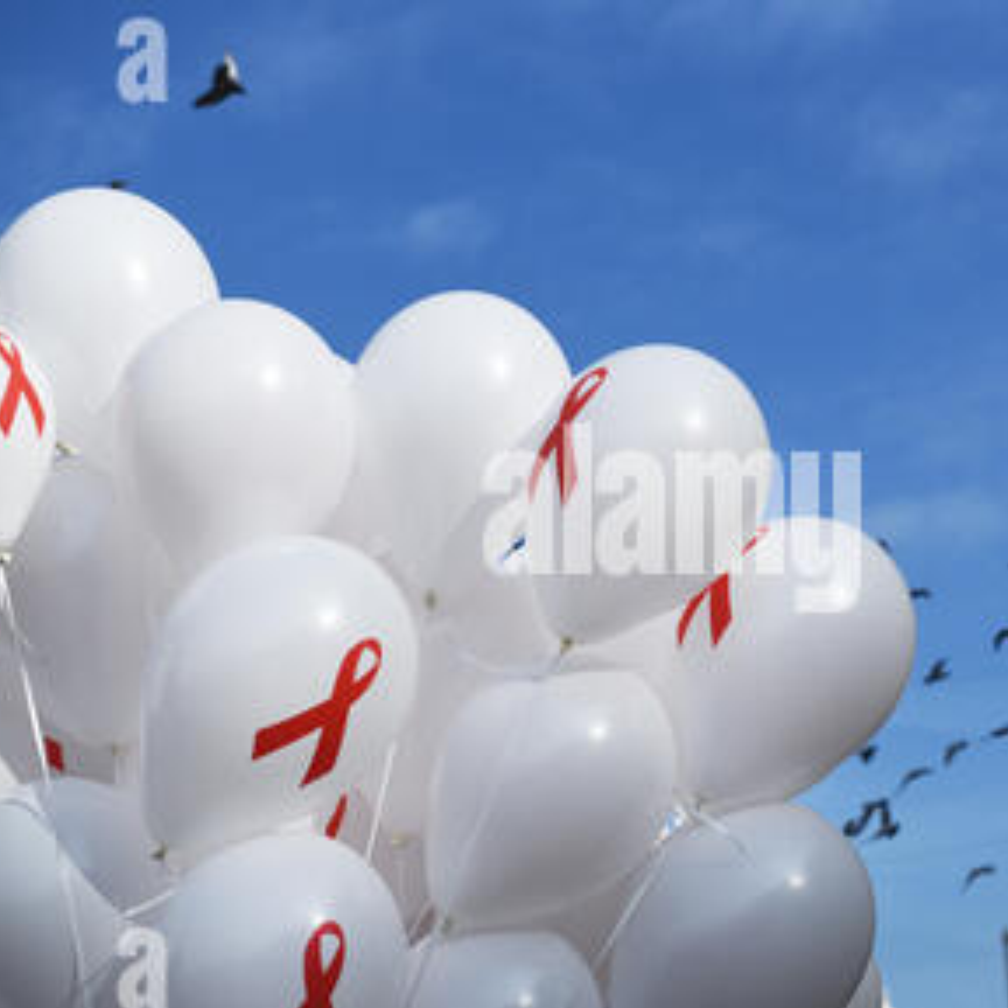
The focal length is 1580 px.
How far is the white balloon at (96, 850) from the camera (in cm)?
348.4
